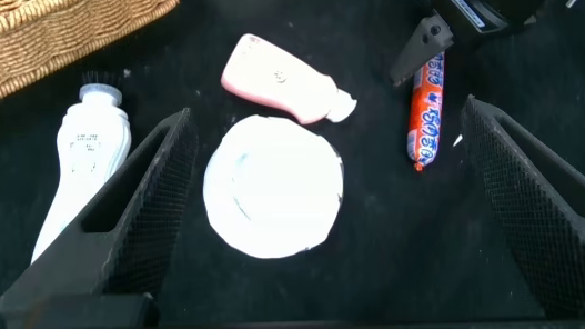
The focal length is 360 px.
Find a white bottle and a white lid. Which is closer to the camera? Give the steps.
White bottle: at (96, 135), depth ≈ 22.3 cm
White lid: at (344, 102), depth ≈ 31.5 cm
Compare the depths: 22.3 < 31.5
Closer: white bottle
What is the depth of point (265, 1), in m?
0.357
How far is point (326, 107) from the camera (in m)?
0.306
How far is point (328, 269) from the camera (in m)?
0.274
